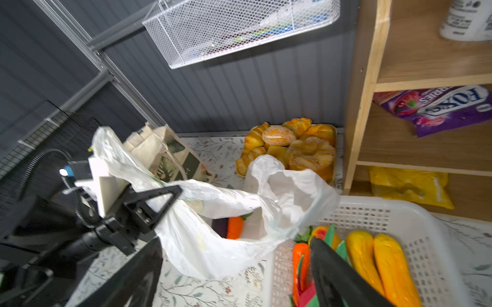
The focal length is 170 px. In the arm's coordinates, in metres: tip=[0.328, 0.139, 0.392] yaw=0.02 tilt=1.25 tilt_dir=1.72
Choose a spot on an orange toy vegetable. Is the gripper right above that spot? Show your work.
Orange toy vegetable: at (234, 227)
Going straight down, the gripper lands at: (299, 298)
Offset right in the picture ~ -0.119 m
Offset up in the picture ~ 0.128 m
Picture right, in the arm's axes = (cos(yaw), sin(yaw)) = (cos(0.02), sin(0.02)) = (1.000, 0.020)
Picture up, in the arm's axes = (-sin(yaw), cos(yaw)) = (-0.020, 1.000)
Move = offset right * picture right + offset up * picture up = -0.119 * (1.000, 0.020) + 0.128 * (-0.020, 1.000) = (-0.122, 0.126) m
Target = tip + move = (0.328, 0.139) + (-0.122, 0.126) = (0.206, 0.265) m
Length of the move = sqrt((-0.122)**2 + 0.126**2) = 0.175 m
Lined up (within 0.02 m)? 0.175 >= 0.02, so no
